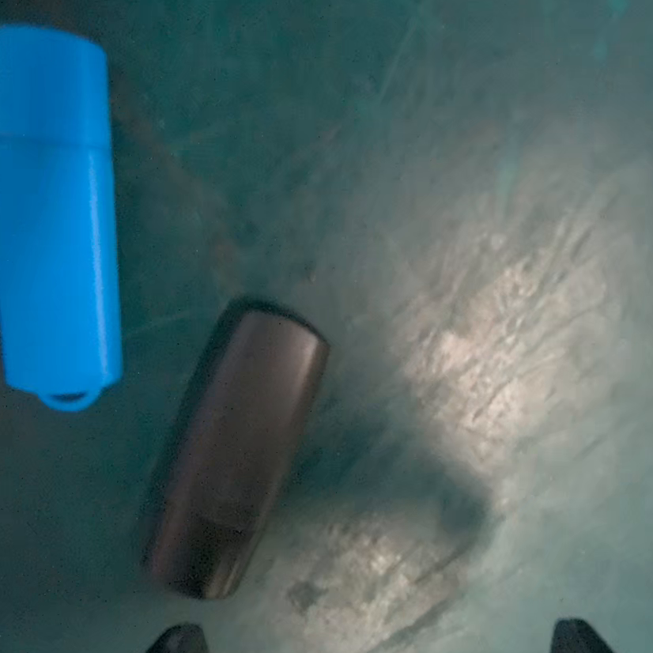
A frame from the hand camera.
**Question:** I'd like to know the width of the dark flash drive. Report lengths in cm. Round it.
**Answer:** 2 centimetres

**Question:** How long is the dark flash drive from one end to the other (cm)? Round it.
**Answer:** 5 centimetres

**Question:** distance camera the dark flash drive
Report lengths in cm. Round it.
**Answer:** 9 centimetres

